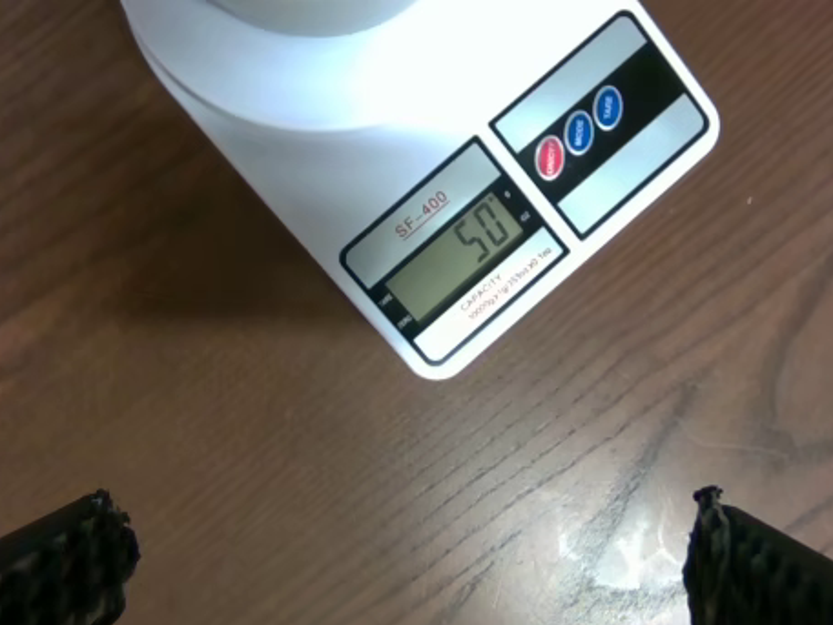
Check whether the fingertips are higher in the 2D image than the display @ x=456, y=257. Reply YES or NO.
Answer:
NO
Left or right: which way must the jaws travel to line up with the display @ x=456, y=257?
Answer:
Right
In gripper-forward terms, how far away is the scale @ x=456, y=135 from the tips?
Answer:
15.2 cm
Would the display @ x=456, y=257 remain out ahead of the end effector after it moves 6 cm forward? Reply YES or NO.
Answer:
YES
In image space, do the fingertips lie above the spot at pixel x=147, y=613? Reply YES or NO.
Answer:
YES
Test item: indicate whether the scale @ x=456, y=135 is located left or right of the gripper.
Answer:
Right
